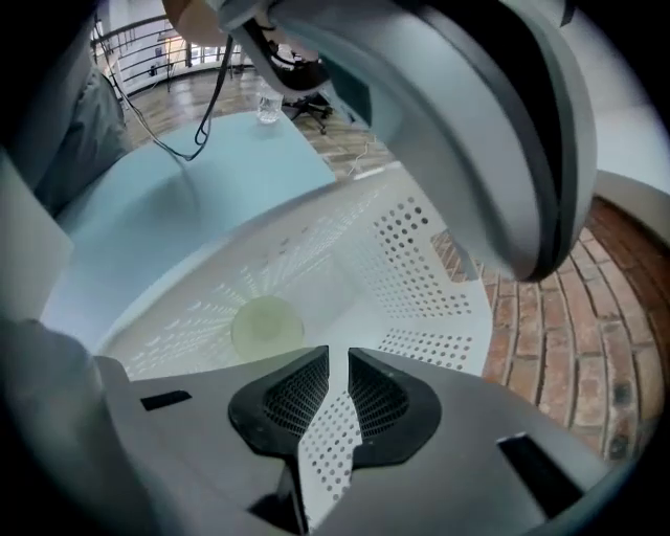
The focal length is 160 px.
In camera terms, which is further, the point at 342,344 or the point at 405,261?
the point at 342,344

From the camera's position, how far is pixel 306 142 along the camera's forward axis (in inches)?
14.07

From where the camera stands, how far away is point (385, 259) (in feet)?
0.825

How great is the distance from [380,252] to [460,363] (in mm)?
203

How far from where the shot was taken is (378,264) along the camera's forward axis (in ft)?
0.878

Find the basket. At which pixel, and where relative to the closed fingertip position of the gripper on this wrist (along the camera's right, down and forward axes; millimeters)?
(419, 261), offset (127, -67, 109)

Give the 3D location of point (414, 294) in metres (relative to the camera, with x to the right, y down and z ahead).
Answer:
(0.132, 0.041, 0.254)

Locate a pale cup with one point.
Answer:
(268, 328)

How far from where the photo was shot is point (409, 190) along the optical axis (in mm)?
165

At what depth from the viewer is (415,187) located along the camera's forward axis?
0.159 metres

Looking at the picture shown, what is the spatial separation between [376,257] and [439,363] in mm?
193

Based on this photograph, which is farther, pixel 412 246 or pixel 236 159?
pixel 236 159

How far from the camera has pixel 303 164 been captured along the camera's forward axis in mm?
338

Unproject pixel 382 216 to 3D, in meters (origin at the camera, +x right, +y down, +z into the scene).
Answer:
(0.064, -0.076, 0.211)

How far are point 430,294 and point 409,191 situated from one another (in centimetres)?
16.1

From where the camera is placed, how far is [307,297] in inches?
11.11

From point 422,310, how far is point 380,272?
0.334 feet

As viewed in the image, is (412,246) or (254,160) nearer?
(412,246)

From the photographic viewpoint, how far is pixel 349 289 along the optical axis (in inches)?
12.42
